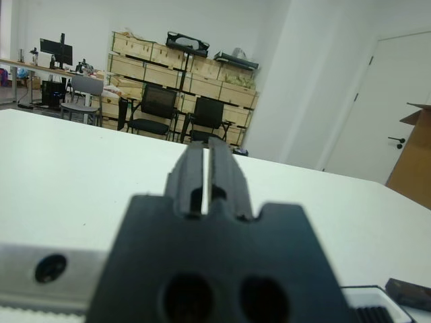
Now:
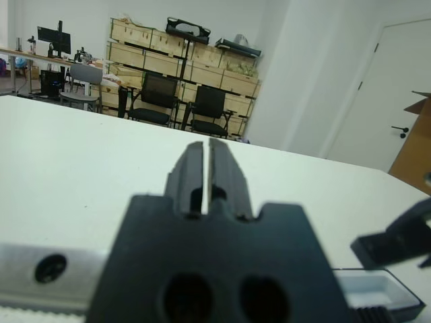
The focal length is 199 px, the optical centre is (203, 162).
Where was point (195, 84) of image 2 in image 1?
[194, 95]
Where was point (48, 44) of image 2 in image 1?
[50, 55]
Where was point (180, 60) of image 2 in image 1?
[180, 73]
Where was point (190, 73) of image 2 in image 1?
[190, 85]
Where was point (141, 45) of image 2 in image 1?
[142, 58]
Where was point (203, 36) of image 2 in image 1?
[202, 49]
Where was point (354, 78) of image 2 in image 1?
[350, 90]
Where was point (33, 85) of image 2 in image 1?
[34, 95]
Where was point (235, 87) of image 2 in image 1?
[233, 99]
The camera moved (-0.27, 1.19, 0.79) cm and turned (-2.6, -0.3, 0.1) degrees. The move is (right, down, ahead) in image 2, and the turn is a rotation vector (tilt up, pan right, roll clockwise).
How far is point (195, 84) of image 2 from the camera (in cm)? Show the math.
In image 1: (194, 95)
Lens distortion: small
Without the rotation = (194, 95) rotated by (2.6, 0.3, -0.1) degrees = (195, 85)
Parallax in y = 85 - 84 = 1 px, too small to triangulate
Estimated depth ≈ 255.2 cm
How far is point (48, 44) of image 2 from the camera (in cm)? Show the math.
In image 1: (50, 55)
Lens distortion: small
Without the rotation = (50, 55) rotated by (2.6, 0.3, -0.1) degrees = (48, 44)
Parallax in x = 48 - 48 = 0 px, too small to triangulate
Estimated depth ≈ 259.4 cm
